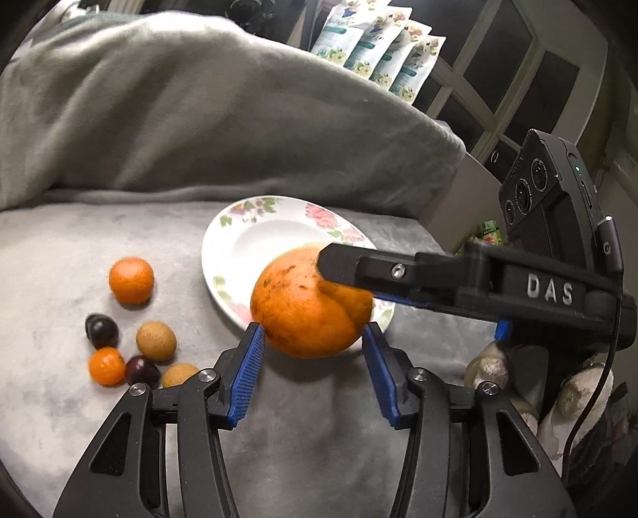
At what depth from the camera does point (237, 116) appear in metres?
0.207

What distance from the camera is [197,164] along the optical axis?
0.766 feet

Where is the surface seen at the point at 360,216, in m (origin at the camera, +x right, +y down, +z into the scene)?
(0.073, -0.074, 0.372)

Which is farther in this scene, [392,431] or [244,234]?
[244,234]

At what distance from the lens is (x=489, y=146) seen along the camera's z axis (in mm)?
1398

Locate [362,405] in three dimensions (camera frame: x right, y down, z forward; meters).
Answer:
(0.037, 0.108, 0.163)

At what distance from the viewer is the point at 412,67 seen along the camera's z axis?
14.85 inches

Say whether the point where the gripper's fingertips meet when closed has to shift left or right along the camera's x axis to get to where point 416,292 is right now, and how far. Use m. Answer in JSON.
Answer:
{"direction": "right", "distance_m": 0.039}

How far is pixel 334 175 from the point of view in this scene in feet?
1.073

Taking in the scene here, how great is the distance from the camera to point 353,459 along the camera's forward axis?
0.421 ft

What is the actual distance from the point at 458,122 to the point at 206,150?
5.624 ft

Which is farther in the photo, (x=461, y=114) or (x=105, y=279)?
(x=461, y=114)

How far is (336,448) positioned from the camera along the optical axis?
132 mm

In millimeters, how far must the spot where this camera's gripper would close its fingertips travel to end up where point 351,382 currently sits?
80

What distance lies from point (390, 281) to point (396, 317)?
0.175 meters

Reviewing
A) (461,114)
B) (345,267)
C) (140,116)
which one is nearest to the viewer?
(345,267)

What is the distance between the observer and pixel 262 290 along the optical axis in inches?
4.78

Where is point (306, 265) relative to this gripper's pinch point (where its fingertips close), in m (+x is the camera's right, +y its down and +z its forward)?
(-0.004, -0.034, -0.007)

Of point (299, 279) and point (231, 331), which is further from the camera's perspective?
point (231, 331)

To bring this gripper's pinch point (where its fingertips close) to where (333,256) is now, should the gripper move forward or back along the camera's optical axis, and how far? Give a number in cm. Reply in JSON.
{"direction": "back", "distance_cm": 2.1}

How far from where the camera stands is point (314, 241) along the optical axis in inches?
10.53

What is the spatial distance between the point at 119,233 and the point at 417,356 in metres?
0.318

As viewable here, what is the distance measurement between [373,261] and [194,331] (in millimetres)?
137

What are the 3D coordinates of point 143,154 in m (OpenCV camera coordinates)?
(-0.183, -0.119, 0.196)

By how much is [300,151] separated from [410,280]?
246 millimetres

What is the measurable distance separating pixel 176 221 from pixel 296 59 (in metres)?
0.210

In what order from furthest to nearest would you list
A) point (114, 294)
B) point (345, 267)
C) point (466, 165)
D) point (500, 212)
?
point (500, 212), point (466, 165), point (114, 294), point (345, 267)
